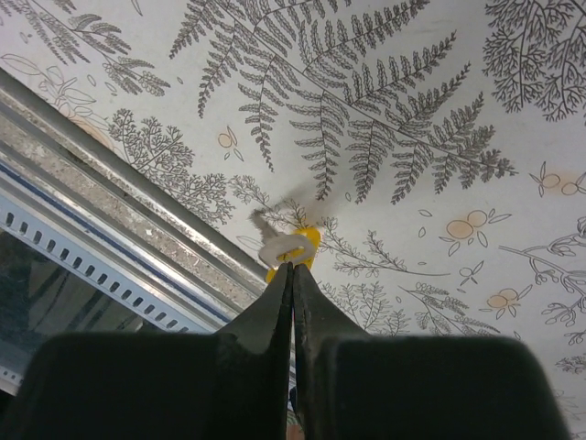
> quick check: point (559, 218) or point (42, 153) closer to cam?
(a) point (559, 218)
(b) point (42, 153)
(a) point (559, 218)
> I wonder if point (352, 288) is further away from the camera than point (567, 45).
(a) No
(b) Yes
(b) Yes
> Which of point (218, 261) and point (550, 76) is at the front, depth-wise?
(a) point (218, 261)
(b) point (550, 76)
(b) point (550, 76)
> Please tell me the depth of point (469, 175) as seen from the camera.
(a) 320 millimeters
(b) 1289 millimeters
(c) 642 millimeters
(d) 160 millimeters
(d) 160 millimeters
